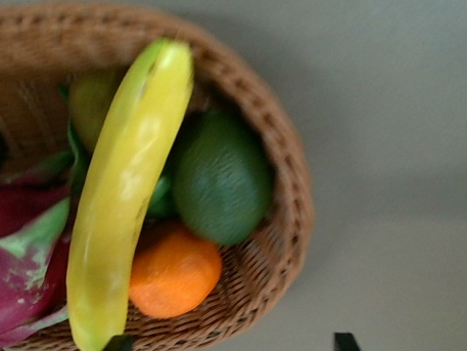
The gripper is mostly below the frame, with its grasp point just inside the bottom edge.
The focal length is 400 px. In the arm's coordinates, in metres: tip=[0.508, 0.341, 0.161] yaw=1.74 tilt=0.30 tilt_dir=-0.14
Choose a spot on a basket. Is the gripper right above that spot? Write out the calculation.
Basket: pixel (272, 243)
Going straight down, the gripper lands at: (255, 235)
Offset right in the image: about 0.009 m
Offset up in the image: about -0.017 m
Image right, in the arm's axes = (cos(yaw), sin(yaw)) = (cos(1.74), sin(1.74)) = (-0.168, 0.986)
Image up, in the arm's axes = (-sin(yaw), cos(yaw)) = (-0.986, -0.168)
Move = offset right * image right + offset up * image up = 0.009 * (-0.168, 0.986) + (-0.017) * (-0.986, -0.168) = (0.015, 0.012) m
New position = tip + move = (0.508, 0.341) + (0.015, 0.012) = (0.523, 0.353) m
Distance to move = sqrt(0.015^2 + 0.012^2) = 0.019 m
Lined up (within 0.02 m)? 0.019 < 0.02, so yes
